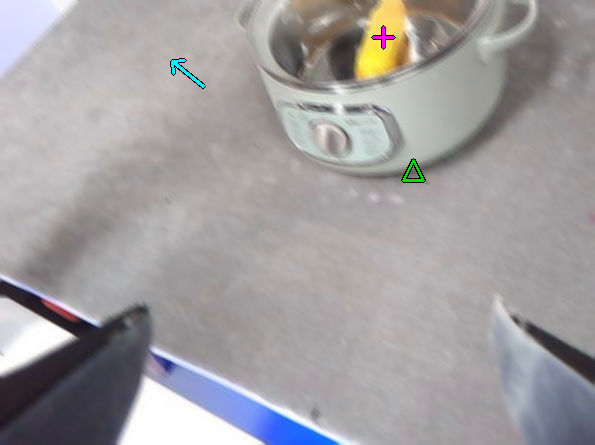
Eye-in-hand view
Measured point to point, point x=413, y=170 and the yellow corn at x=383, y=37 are 5.4in apart.
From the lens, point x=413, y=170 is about 21.9in away.
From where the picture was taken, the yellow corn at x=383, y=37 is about 19.7in away.
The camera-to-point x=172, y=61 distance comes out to 31.6in.
